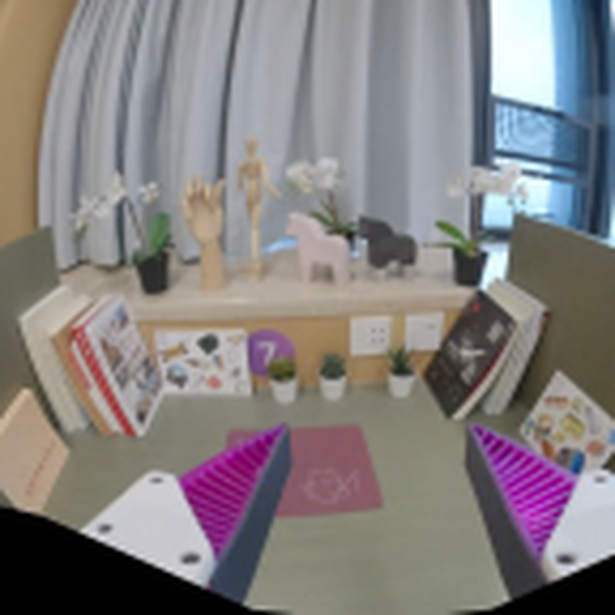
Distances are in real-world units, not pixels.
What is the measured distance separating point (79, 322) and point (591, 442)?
3.036 ft

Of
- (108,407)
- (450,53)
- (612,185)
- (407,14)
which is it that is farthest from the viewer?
(612,185)

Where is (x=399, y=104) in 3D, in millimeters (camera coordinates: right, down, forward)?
(256, -608, 979)

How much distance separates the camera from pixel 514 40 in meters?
1.000

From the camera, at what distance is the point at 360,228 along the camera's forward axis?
0.808m

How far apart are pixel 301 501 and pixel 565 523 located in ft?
1.797

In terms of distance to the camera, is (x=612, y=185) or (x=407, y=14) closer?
(x=407, y=14)

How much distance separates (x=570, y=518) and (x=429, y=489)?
1.812 feet

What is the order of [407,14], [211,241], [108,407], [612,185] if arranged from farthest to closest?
[612,185] > [407,14] > [211,241] > [108,407]

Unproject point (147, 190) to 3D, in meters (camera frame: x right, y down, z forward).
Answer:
(-0.374, -0.255, 0.764)

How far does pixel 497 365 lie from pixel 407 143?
0.702 metres

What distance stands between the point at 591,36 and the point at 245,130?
1503 millimetres

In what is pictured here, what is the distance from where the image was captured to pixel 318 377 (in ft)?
2.770

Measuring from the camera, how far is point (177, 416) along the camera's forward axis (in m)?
0.750

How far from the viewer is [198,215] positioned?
757mm

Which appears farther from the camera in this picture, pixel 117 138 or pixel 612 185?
pixel 612 185

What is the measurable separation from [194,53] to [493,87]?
41.13 inches

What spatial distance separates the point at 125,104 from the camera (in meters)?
0.879

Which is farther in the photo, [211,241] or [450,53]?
[450,53]

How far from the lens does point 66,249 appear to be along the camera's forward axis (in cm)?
100.5

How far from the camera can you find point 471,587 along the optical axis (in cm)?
35.6

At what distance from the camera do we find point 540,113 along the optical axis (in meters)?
1.104

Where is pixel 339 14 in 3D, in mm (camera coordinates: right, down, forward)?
(54, -884, 877)
